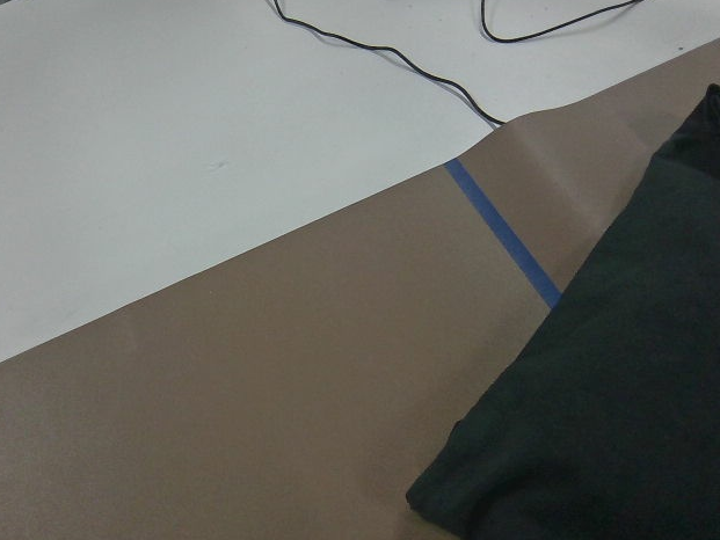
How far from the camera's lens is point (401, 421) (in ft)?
0.93

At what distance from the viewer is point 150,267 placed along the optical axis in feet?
1.61

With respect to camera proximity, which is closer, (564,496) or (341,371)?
(564,496)

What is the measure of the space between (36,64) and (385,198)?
1.906ft

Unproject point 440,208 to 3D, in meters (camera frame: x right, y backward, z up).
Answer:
(0.051, -0.347, 0.040)

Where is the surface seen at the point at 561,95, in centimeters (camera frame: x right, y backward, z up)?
(19.6, -52.5, 16.9)

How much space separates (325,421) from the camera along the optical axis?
29.0 centimetres

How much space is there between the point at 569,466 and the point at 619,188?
18.1 cm

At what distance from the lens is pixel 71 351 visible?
13.24 inches

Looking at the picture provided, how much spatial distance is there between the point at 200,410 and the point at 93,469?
0.07 m

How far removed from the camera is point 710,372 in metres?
0.24

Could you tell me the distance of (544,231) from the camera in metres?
0.33

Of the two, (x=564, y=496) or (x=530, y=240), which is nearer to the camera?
(x=564, y=496)

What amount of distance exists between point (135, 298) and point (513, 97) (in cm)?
40.4

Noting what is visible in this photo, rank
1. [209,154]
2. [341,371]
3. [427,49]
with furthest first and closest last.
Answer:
[427,49] → [209,154] → [341,371]

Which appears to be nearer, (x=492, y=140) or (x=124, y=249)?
(x=492, y=140)

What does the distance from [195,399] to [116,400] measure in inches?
1.93

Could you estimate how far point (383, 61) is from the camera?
59.0 cm

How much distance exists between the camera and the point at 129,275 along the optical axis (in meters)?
0.49

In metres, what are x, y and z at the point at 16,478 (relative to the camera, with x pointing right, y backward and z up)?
(-0.192, -0.299, -0.117)

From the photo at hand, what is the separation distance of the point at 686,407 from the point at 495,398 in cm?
8.3

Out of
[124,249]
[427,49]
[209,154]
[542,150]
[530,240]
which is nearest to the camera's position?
[530,240]

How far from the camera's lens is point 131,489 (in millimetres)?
287
